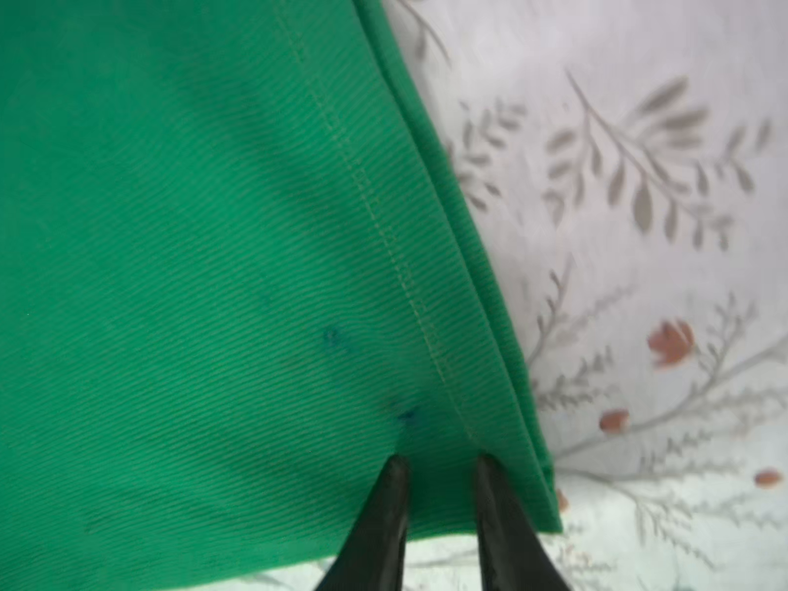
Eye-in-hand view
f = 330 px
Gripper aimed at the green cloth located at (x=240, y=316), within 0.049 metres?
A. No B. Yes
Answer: A
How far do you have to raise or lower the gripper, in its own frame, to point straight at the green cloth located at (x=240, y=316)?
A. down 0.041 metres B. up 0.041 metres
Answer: B
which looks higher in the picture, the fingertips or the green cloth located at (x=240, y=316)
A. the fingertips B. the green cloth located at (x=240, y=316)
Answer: B
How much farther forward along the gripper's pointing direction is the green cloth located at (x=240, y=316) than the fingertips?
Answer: 0.015 metres
